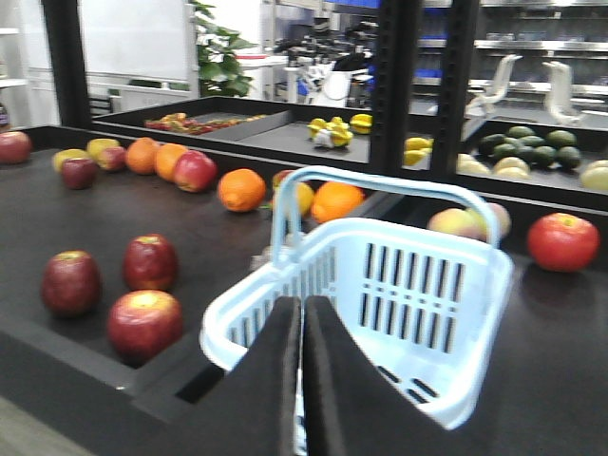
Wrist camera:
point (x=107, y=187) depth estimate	1.122m
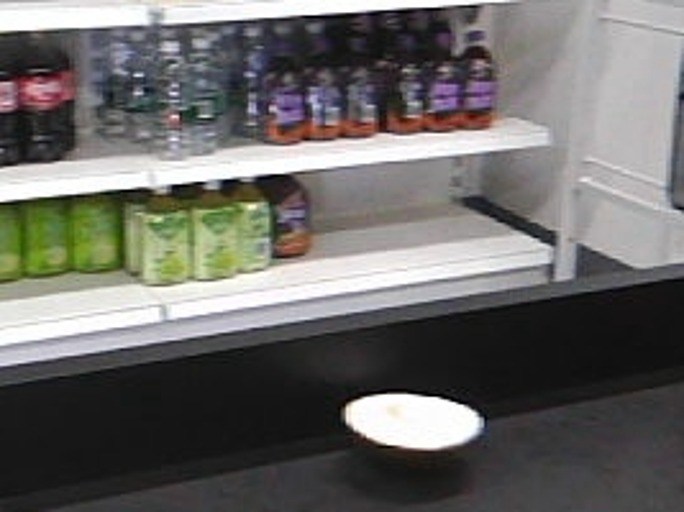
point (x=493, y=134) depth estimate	2.708m
